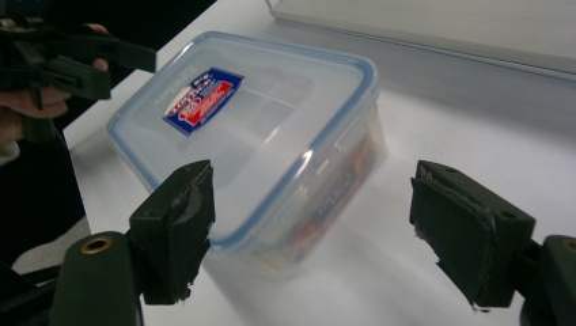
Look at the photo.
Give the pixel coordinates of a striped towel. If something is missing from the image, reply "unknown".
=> unknown
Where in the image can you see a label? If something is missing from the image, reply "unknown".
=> (201, 99)
